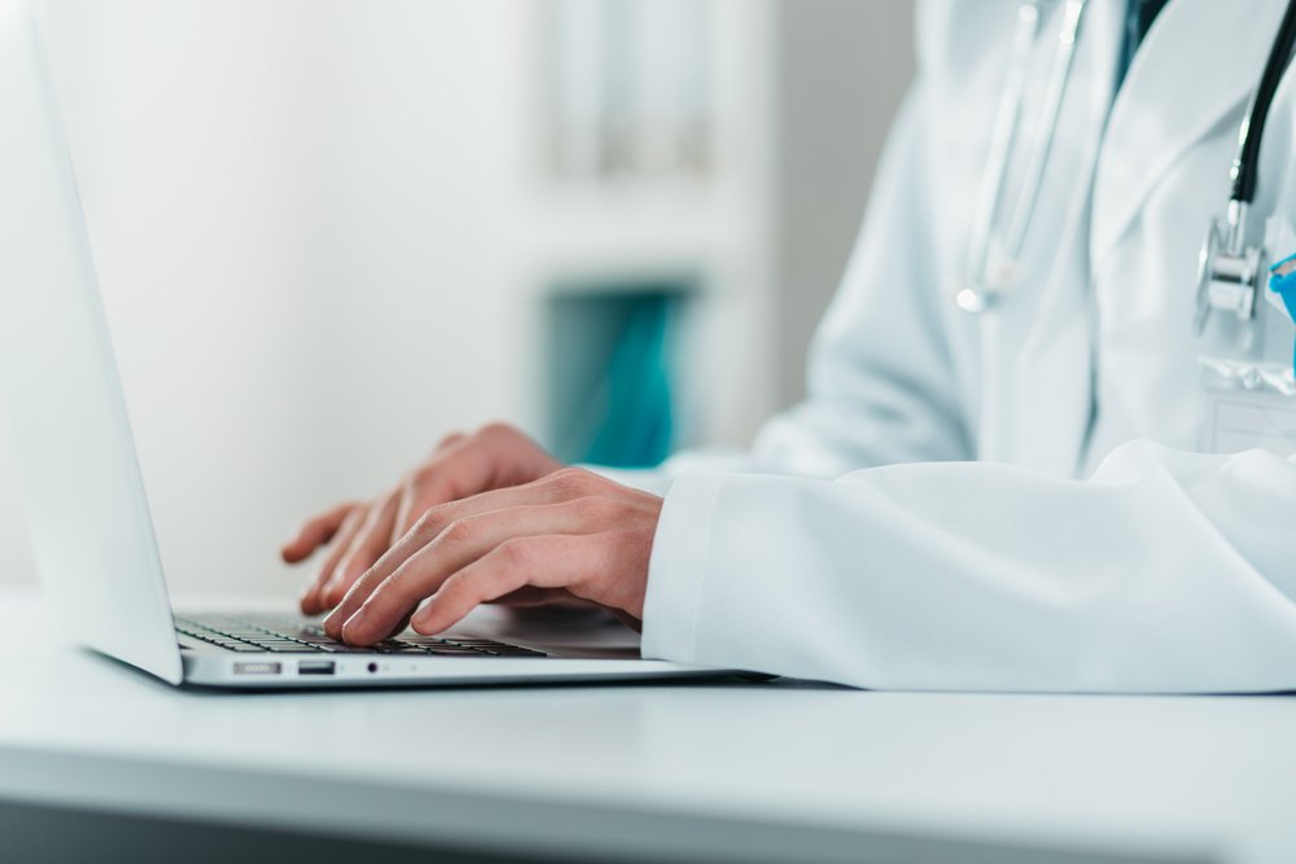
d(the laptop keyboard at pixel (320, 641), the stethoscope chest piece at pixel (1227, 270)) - 36 cm.
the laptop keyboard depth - 73 cm.
